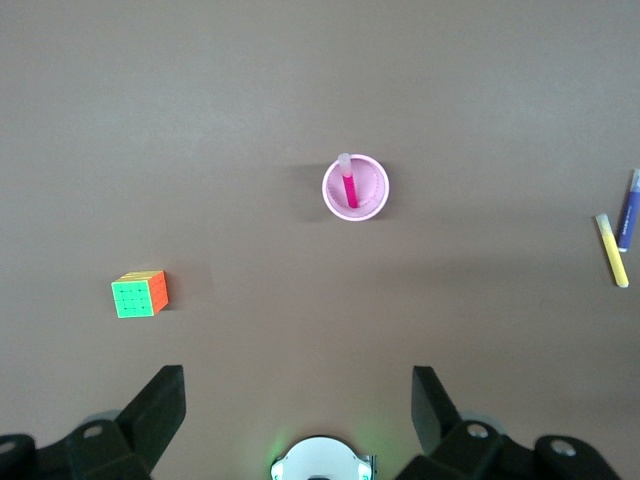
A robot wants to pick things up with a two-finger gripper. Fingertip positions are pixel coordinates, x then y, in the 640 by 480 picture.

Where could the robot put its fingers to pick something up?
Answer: [[138, 266], [148, 317]]

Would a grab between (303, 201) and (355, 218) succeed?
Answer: No

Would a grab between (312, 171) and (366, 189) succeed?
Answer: Yes

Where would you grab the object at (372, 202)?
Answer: [[330, 214], [335, 151]]

